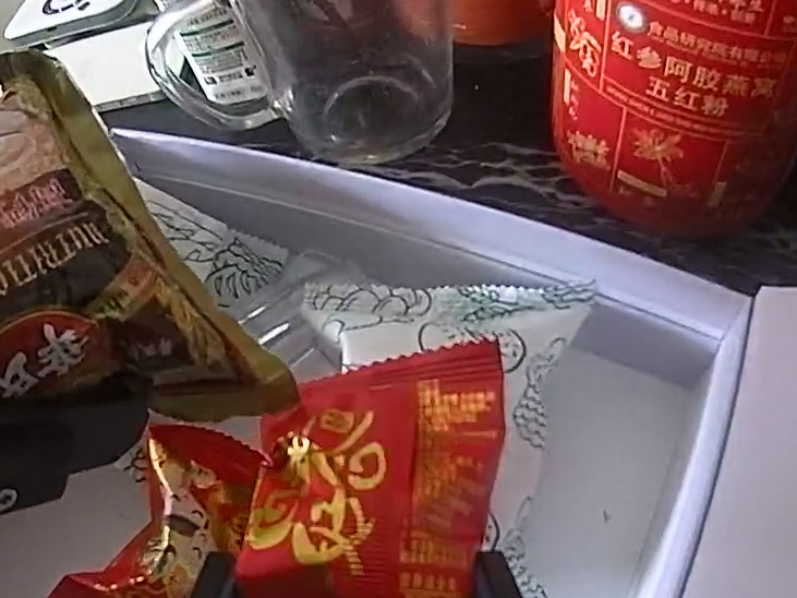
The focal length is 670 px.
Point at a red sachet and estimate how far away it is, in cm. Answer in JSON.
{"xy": [372, 495], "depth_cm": 11.0}
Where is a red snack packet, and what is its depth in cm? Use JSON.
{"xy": [196, 471], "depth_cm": 19.3}
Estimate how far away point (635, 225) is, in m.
0.236
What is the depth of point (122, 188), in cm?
12.7
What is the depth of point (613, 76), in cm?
18.0
